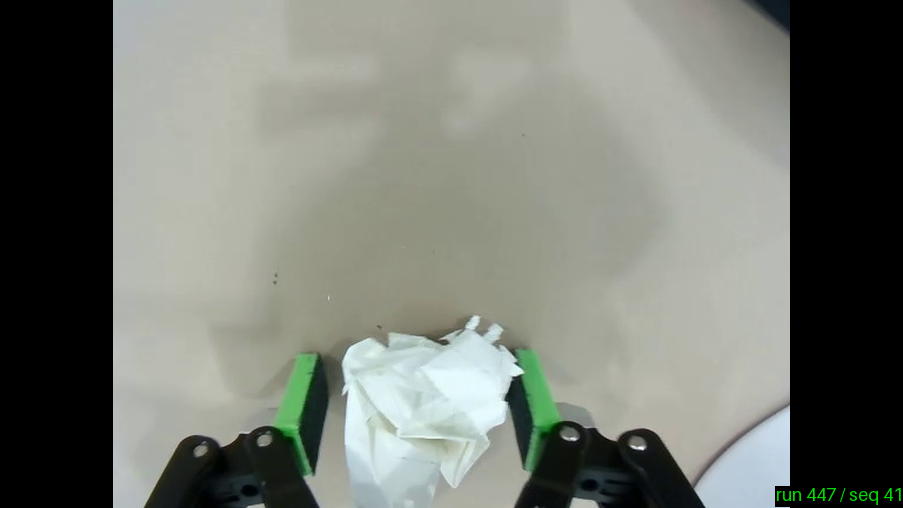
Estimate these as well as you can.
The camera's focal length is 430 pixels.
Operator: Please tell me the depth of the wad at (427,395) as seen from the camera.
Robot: 0.117 m
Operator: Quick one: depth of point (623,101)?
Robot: 0.115 m
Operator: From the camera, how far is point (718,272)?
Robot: 0.141 m
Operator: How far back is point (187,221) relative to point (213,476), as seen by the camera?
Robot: 0.037 m
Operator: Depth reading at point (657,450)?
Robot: 0.088 m
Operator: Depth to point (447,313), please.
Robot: 0.137 m
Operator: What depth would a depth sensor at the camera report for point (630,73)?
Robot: 0.112 m
